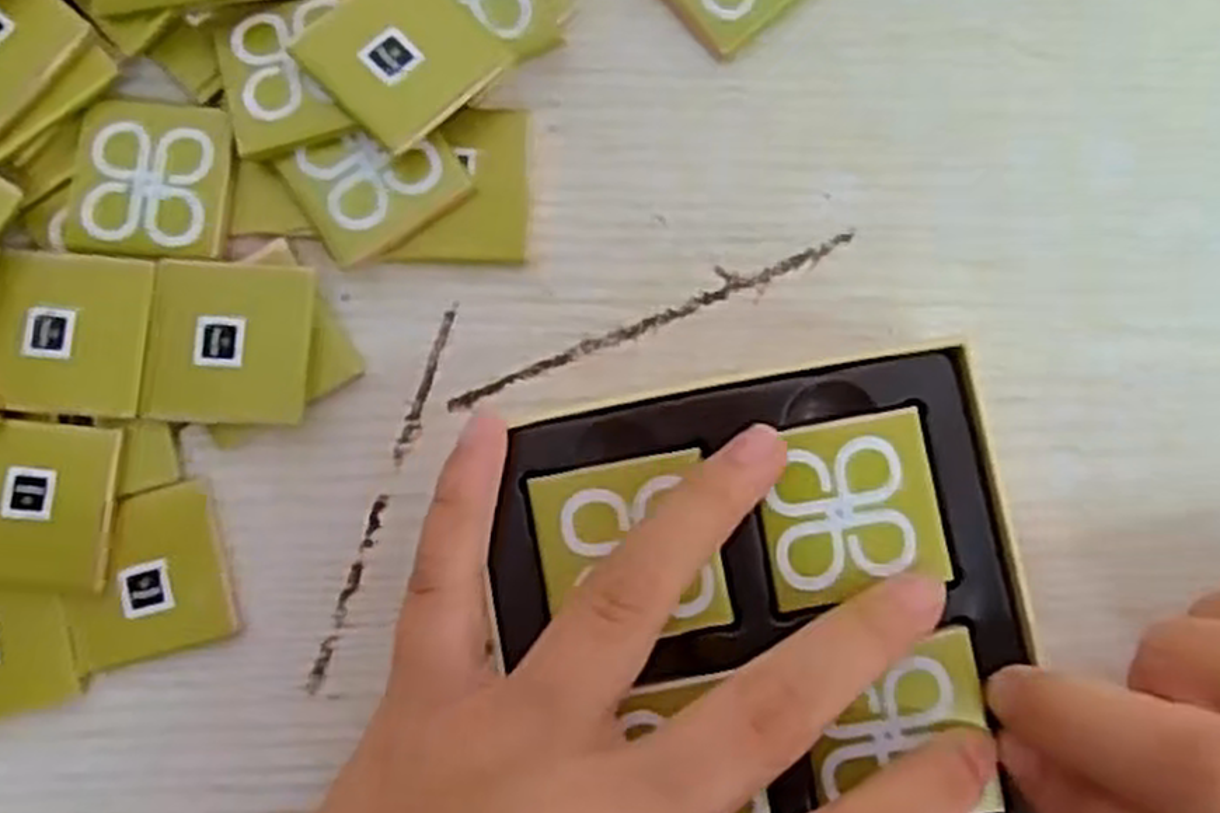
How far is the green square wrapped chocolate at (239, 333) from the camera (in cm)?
24.7
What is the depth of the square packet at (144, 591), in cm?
24.5
